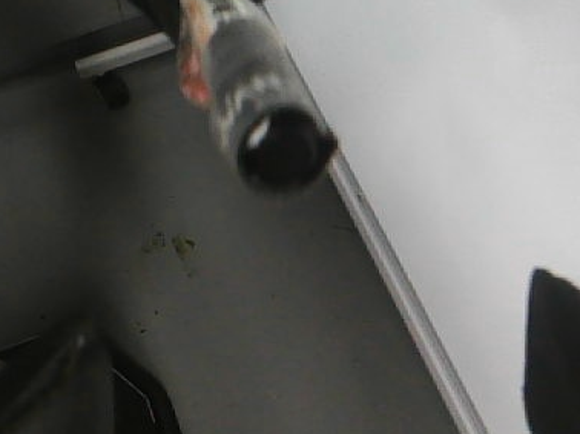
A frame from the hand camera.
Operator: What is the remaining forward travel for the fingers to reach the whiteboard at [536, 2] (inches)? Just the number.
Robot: 11.3
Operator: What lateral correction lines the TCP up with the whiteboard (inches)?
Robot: 4.3 to the right
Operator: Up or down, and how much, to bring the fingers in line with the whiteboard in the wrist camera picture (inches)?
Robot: 0.3 up
